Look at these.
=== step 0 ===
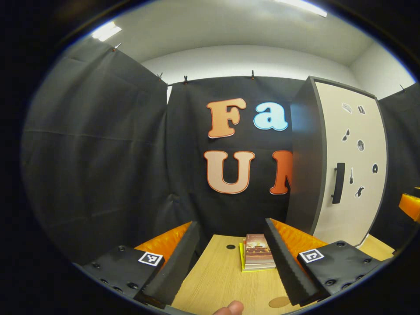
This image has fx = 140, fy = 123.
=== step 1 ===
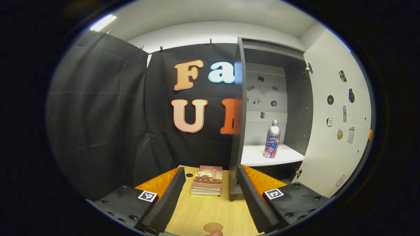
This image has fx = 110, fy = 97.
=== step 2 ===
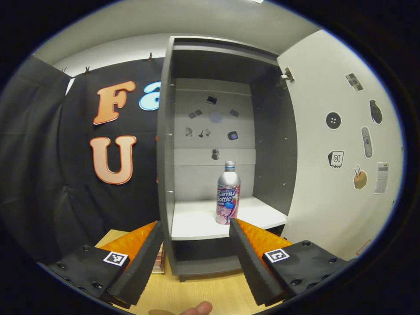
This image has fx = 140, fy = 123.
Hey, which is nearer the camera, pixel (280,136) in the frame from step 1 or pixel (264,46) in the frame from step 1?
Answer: Pixel (264,46) in the frame from step 1.
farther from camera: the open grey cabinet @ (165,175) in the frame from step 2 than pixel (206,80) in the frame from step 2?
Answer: No.
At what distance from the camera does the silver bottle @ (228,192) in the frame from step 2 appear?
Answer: 35.8cm.
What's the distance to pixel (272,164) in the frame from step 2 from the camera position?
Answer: 49.3cm.
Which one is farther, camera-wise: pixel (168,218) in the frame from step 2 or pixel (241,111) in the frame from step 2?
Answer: Pixel (241,111) in the frame from step 2.
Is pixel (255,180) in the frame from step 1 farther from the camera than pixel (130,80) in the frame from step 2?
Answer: No.
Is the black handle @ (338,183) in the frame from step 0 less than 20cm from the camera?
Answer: No.
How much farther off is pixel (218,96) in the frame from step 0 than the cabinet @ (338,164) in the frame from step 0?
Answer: 67.6cm.
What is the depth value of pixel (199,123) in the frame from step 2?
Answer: 58.4cm.
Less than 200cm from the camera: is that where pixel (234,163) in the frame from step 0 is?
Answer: Yes.
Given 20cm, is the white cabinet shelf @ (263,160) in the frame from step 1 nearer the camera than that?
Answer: No.
